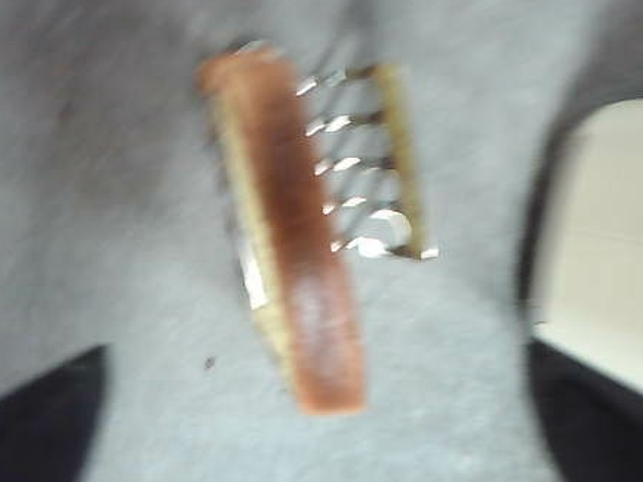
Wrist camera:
Q1. Which has the larger depth value, the spot at (x=111, y=127) or the rack at (x=376, y=162)?
(1) the rack at (x=376, y=162)
(2) the spot at (x=111, y=127)
A1. (1) the rack at (x=376, y=162)

Q2. The spot at (x=297, y=116) is how far from the camera?
(1) 306 mm
(2) 157 mm
A2. (2) 157 mm

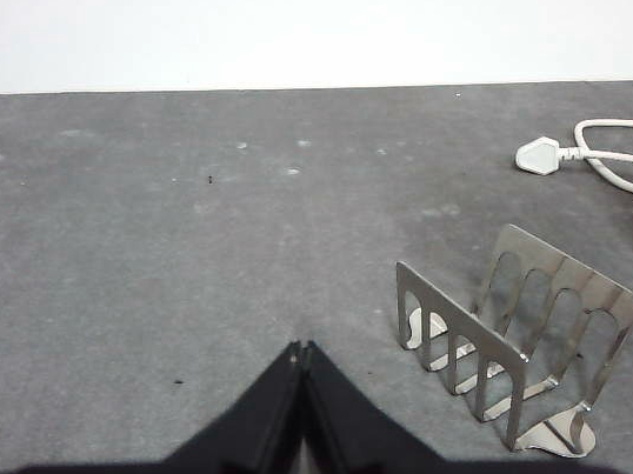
Q3. Which has the larger depth value, the rack at (x=517, y=334) or the spot at (x=46, y=389)?
(1) the spot at (x=46, y=389)
(2) the rack at (x=517, y=334)
A3. (2) the rack at (x=517, y=334)

Q4. The spot at (x=93, y=192) is how far from the camera?
(1) 238 mm
(2) 474 mm
(3) 169 mm
(4) 336 mm
A4. (2) 474 mm

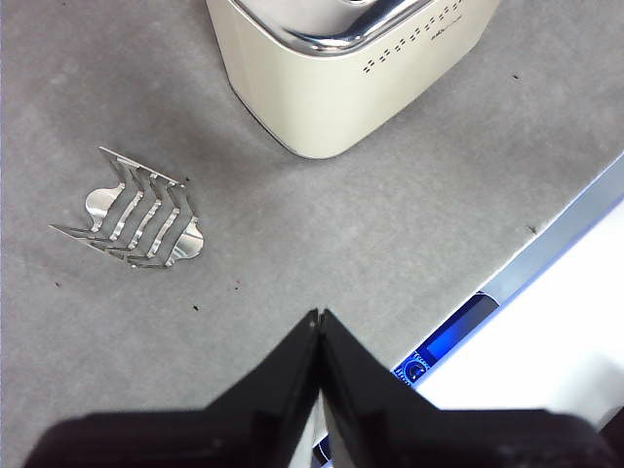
Q5. Which has the larger depth value, the toaster at (x=312, y=88) or the rack at (x=137, y=219)?
(1) the rack
(2) the toaster
A5. (1) the rack

Q6. The spot at (x=41, y=150) is how far from the camera?
(1) 800 mm
(2) 1481 mm
(3) 432 mm
A6. (3) 432 mm

